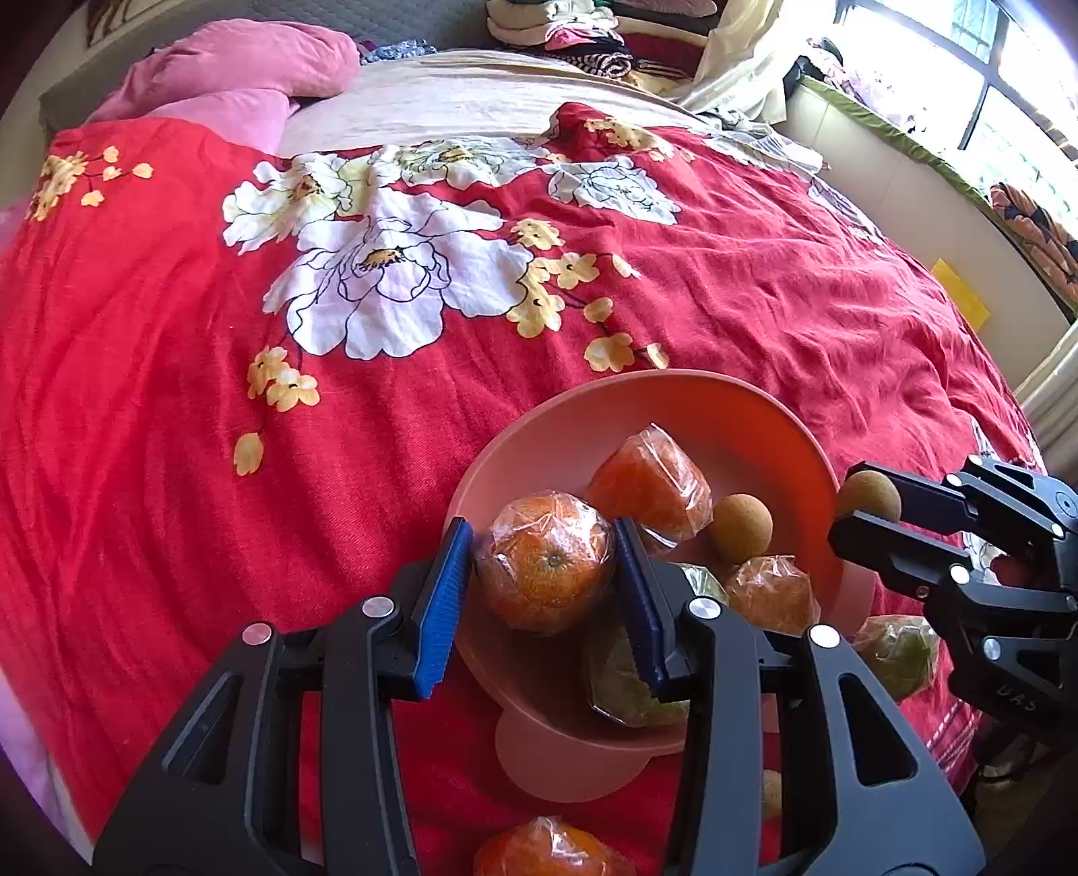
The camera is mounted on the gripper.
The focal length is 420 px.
For a 2 cm opening, is the wrapped orange narrow enough? (yes/no) Answer: no
Between the wrapped orange located at (548, 563) and the orange-pink bowl located at (580, 432), what's the distance? Tell me briefly. Answer: 5.9 cm or so.
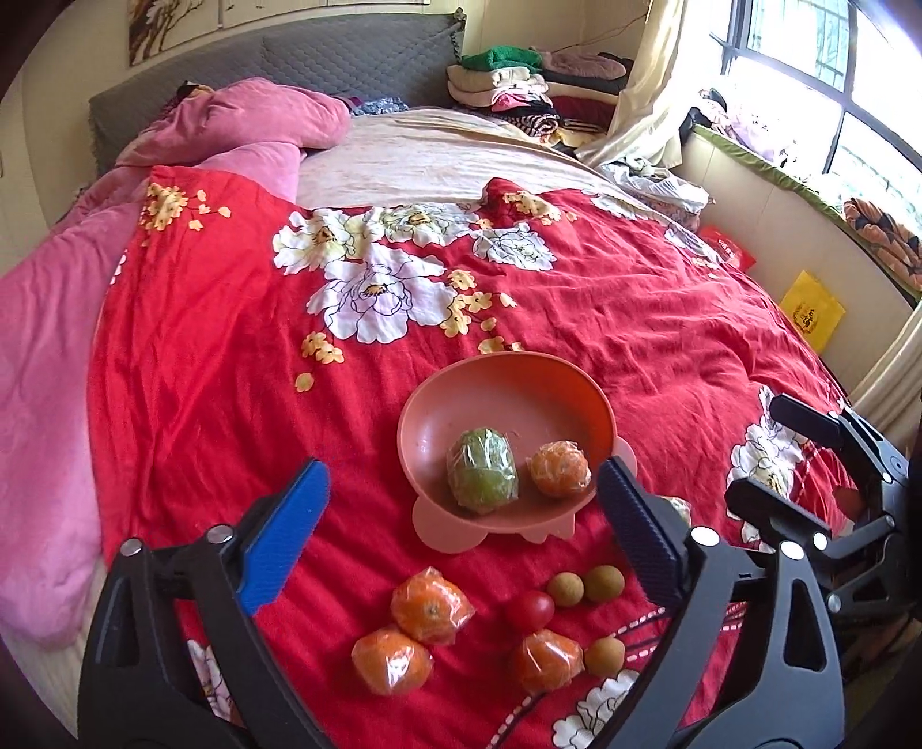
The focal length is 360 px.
Between the wrapped green fruit located at (483, 469) and the red flowered bedspread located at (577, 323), what's the distance? Tell me briefly. Answer: 19.0 cm or so.
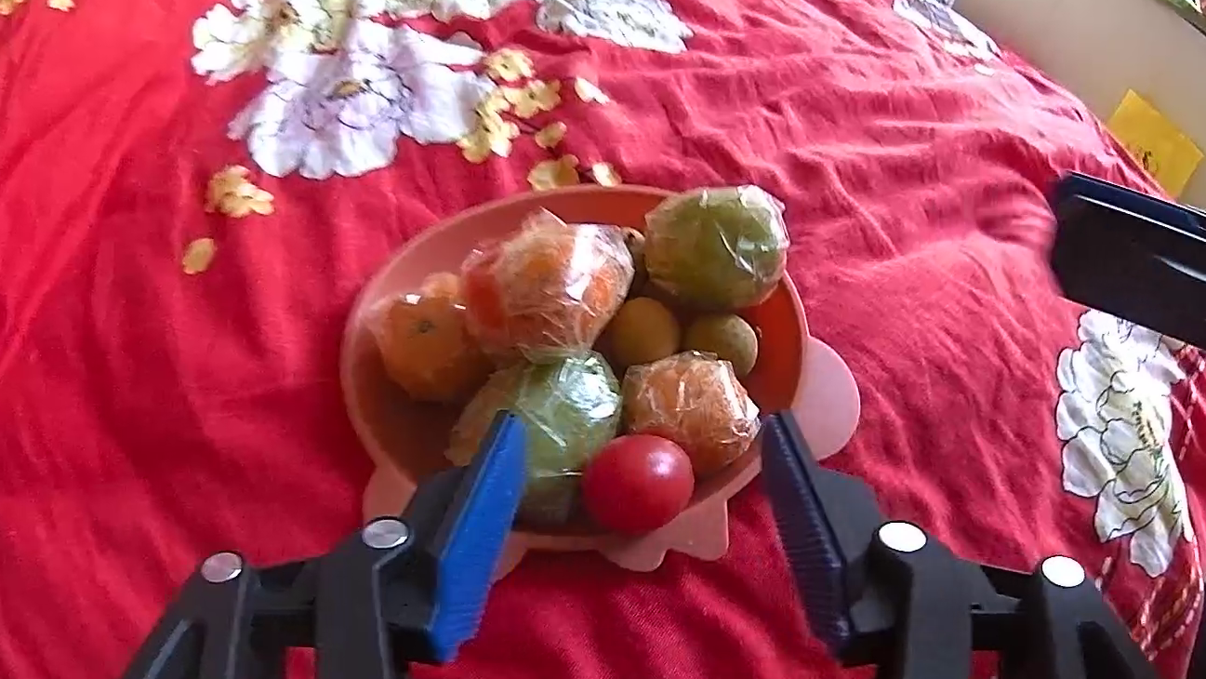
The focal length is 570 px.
Between the bare red tomato located at (638, 484) and the salmon-pink bowl located at (791, 335), what's the distance? Tell me briefly. Answer: 8.0 cm or so.
